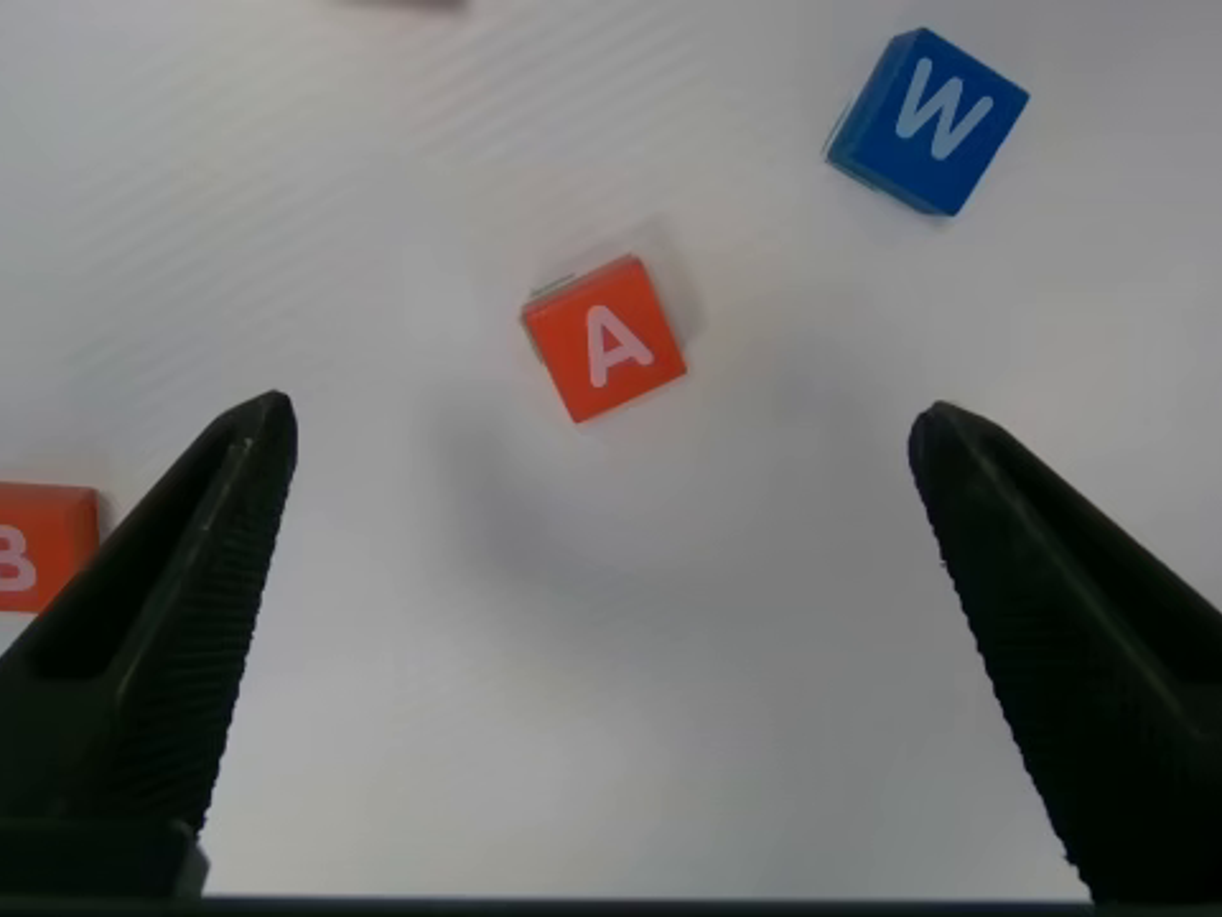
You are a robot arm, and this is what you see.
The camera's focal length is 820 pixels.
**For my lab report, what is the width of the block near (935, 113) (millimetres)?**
To fit around the block near (935, 113), the fingers should spread 33 millimeters.

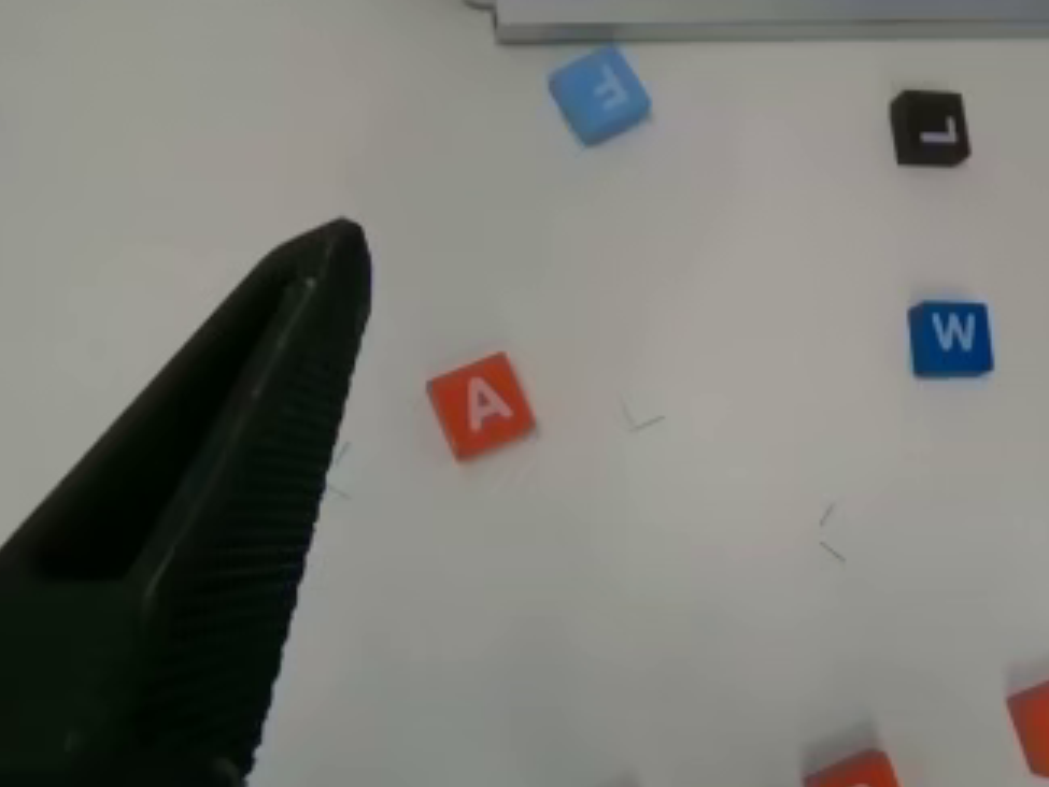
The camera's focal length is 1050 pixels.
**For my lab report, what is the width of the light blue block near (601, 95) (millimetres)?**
To fit around the light blue block near (601, 95), the fingers should spread 33 millimeters.

